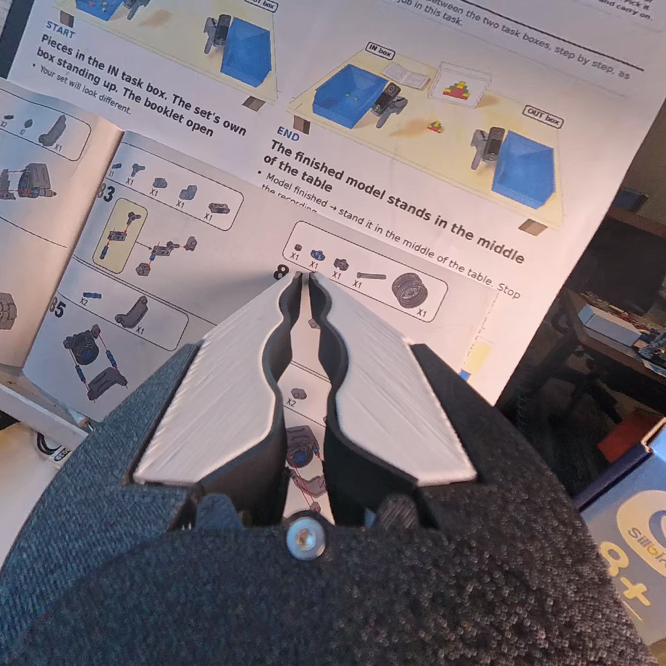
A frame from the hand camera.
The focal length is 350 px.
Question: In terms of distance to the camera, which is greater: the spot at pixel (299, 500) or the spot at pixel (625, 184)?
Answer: The spot at pixel (625, 184) is farther.

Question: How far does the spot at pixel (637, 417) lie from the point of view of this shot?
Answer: About 1.83 m.

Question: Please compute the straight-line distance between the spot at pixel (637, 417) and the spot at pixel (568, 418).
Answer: Looks like 0.27 m.

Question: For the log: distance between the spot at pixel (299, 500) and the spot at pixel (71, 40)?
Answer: That's roughly 0.24 m.

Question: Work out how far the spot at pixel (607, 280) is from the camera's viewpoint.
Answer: That's 1.88 m.

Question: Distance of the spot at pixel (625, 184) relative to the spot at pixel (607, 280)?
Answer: It comes to 1.90 m.

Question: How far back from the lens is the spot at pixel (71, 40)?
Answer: Its depth is about 0.16 m.

